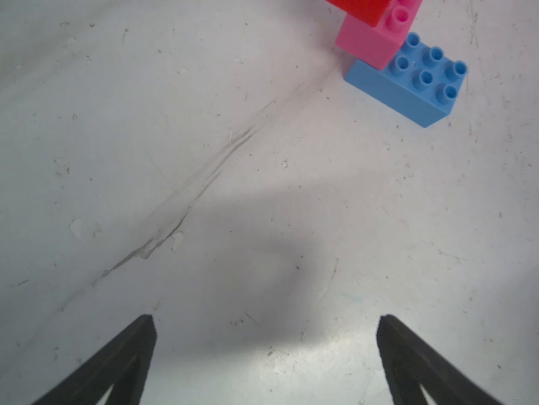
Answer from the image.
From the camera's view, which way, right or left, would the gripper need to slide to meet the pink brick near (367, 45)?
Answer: right
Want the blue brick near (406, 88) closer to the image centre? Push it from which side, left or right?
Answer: right
